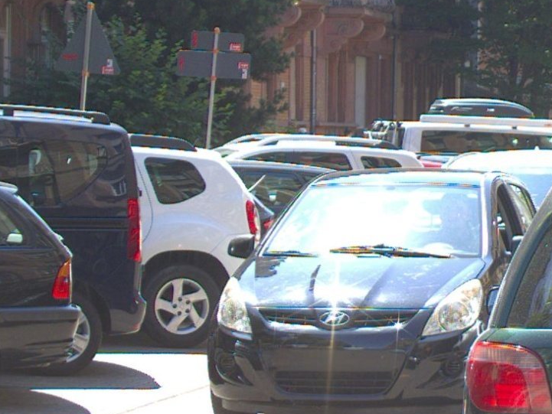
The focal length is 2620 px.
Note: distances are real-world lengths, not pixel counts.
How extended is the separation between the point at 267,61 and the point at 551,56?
37.1 meters

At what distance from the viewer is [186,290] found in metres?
18.5

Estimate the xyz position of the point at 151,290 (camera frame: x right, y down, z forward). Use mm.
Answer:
(-868, 582, 18425)

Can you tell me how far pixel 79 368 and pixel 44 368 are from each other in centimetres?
25

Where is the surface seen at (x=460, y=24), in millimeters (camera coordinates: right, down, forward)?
(5223, -5118, 74104)

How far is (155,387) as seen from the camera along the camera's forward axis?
17.9 meters

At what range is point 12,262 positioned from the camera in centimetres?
1615

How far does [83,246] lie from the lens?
16310 mm

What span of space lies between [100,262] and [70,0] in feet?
89.8

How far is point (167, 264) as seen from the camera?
1849cm

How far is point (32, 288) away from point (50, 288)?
13 cm

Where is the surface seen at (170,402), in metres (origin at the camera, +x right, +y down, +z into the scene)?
(-0.68, 1.25, 16.99)

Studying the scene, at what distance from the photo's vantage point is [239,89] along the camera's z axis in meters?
44.0

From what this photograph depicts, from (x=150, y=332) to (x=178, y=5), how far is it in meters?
28.3

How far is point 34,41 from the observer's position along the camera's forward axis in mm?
43485

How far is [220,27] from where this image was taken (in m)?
43.7

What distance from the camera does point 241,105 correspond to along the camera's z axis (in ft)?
141
